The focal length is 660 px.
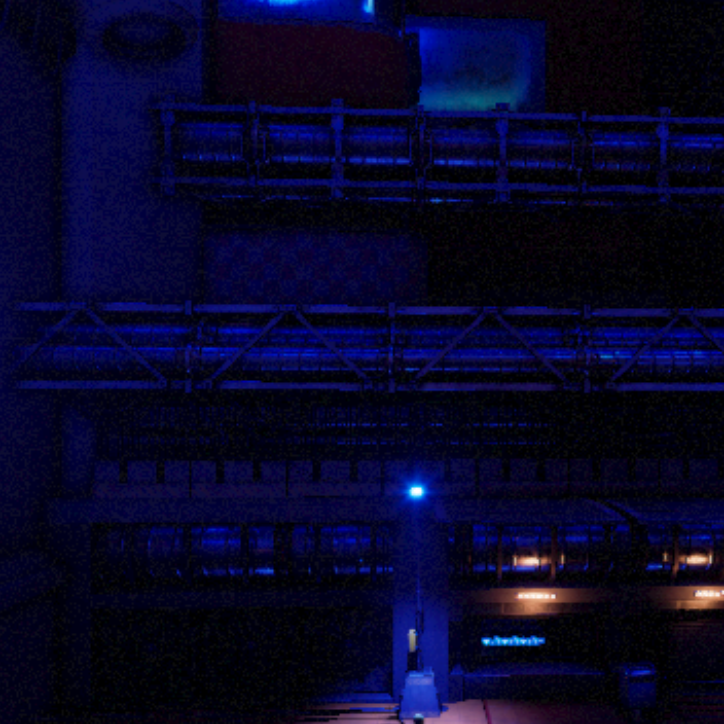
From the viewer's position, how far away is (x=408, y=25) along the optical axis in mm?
31775

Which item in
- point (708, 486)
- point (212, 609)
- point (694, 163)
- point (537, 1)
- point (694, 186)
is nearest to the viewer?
point (708, 486)

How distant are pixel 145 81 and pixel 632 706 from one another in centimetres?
2251

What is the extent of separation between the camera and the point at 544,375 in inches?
698

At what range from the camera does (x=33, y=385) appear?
57.6 ft

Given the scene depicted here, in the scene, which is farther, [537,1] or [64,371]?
[537,1]

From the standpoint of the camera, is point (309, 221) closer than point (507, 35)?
Yes

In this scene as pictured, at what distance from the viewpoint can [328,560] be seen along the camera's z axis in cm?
1802

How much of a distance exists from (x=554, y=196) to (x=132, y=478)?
15.2 m

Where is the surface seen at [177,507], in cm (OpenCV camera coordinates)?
(-477, 397, 1820)

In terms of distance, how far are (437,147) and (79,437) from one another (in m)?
13.5

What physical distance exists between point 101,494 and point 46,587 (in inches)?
102

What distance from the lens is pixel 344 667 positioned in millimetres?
18054

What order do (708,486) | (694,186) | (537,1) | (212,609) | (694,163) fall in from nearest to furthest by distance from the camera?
(708,486) → (212,609) → (694,163) → (694,186) → (537,1)

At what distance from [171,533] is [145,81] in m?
13.3

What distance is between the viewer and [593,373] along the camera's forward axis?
16.4m

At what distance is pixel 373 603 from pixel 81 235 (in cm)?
1303

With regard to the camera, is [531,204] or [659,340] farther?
[531,204]

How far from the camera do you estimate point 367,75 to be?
2336 cm

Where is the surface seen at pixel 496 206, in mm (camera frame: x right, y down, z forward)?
(4567, -5021, 21814)

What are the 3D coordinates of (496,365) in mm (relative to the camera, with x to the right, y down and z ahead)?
(3515, 124, 16529)

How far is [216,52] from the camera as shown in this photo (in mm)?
23803

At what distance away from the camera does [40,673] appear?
1720 centimetres
